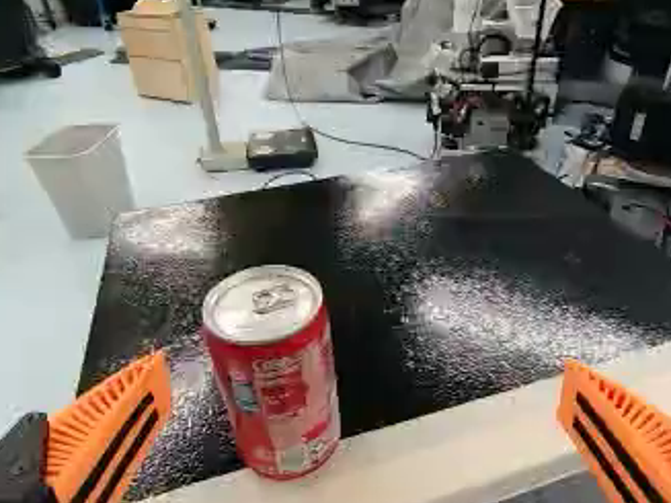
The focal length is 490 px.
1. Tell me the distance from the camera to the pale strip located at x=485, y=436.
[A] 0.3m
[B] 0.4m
[A] 0.3m
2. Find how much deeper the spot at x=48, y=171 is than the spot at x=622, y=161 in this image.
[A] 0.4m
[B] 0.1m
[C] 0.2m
[A] 0.4m
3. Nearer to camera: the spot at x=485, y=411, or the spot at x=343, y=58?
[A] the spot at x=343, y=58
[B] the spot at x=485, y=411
[B] the spot at x=485, y=411
